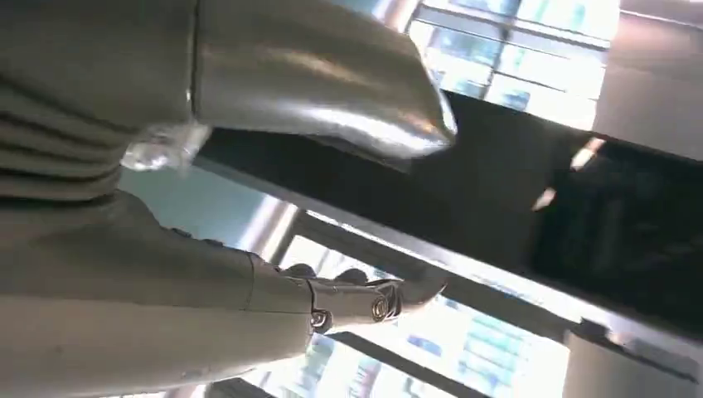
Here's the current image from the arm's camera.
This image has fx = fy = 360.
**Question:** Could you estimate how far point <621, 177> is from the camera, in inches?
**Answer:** I'd say 11.4 in.

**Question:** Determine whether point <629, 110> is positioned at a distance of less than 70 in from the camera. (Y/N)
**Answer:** N.

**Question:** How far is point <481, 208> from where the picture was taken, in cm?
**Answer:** Estimated at 29.1 cm.

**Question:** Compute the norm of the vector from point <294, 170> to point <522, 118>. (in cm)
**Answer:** About 20.8 cm, straight-line.

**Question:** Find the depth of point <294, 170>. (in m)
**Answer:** Looks like 0.321 m.

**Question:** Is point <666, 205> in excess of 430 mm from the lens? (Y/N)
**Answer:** N.

